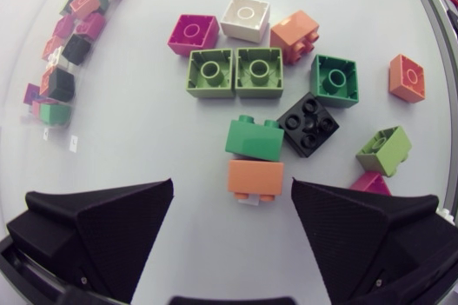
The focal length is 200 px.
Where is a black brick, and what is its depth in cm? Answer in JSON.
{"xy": [308, 124], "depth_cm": 12.1}
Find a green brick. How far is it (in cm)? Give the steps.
Position in the image: (255, 136)
Edge pixels: (228, 132), (281, 143)
Span in the image = √((281 - 228)² + (143 - 132)²) = 54 px
Real span ≈ 3.2 cm
Distance = focal length · real span / span in the image = 200 · 3.2 / 54 = 11.9 cm
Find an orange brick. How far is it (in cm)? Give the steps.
Position in the image: (255, 177)
Edge pixels: (229, 179), (281, 182)
Span in the image = √((281 - 229)² + (182 - 179)²) = 52 px
Real span ≈ 3.0 cm
Distance = focal length · real span / span in the image = 200 · 3.0 / 52 = 11.5 cm
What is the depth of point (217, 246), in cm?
13.7
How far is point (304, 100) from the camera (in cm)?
12.2
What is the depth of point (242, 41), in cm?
15.3
